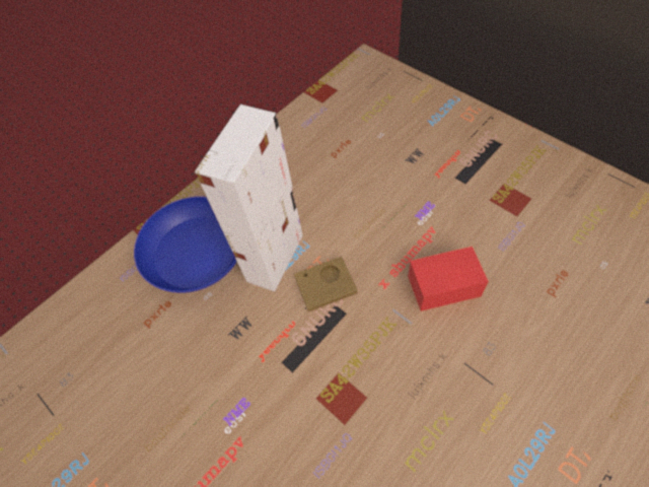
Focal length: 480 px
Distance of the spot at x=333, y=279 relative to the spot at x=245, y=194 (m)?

0.20

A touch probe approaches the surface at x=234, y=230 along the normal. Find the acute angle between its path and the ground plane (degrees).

0

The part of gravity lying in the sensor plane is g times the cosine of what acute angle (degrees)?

59

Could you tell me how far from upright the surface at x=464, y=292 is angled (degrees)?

1

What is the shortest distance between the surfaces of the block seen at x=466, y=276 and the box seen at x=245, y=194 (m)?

0.15

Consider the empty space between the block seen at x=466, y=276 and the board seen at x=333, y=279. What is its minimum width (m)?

0.07

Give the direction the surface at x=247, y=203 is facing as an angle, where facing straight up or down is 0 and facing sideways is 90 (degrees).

90

